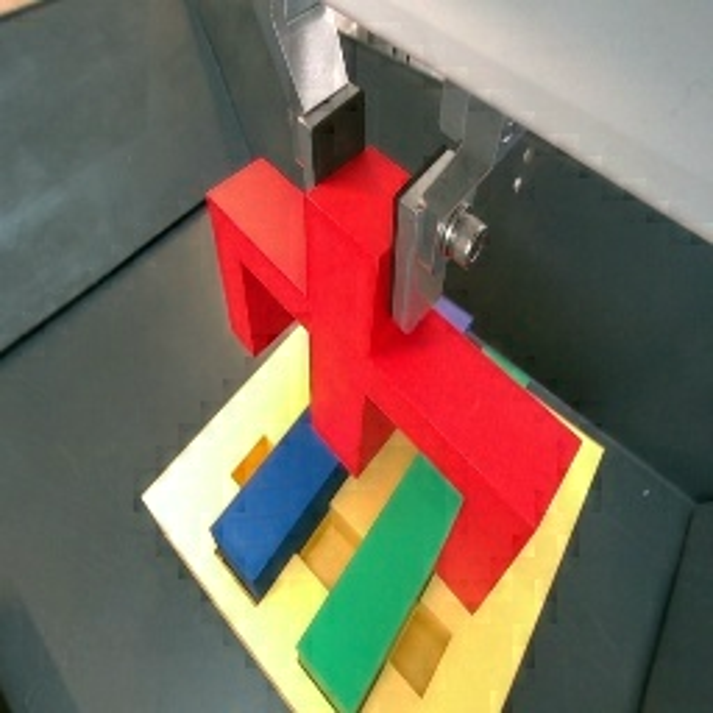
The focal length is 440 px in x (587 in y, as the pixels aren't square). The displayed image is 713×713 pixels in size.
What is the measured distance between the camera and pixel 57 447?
0.367 m

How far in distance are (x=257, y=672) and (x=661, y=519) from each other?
32.2 centimetres

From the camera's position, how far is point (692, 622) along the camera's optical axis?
29.0 centimetres

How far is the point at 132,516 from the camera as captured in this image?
0.339m

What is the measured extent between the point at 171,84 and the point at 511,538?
53.6 cm

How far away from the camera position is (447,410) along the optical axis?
0.468ft

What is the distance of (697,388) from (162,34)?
0.595 meters

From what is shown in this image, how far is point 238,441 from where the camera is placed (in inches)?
12.26

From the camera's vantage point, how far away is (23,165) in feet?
1.400

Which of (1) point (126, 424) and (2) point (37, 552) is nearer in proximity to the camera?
(2) point (37, 552)

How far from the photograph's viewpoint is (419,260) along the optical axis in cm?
12.3

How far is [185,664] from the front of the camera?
0.290 metres

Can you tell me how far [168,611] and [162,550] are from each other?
3.6 cm

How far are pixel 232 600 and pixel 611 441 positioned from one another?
32.6 centimetres

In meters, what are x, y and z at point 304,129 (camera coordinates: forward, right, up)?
(0.130, -0.013, 0.051)

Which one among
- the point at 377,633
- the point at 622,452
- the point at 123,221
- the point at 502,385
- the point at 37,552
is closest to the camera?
the point at 502,385

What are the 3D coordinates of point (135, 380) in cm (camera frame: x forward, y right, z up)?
(40.1, -19.8, -1.7)

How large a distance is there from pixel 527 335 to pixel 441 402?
0.945 feet

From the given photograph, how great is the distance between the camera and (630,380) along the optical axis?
1.140ft

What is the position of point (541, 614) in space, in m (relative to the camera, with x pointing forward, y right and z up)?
(0.309, 0.138, -0.139)

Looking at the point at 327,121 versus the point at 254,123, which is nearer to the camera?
the point at 327,121

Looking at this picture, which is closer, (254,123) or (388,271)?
(388,271)

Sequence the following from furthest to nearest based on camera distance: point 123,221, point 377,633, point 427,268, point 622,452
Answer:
point 123,221 → point 622,452 → point 377,633 → point 427,268
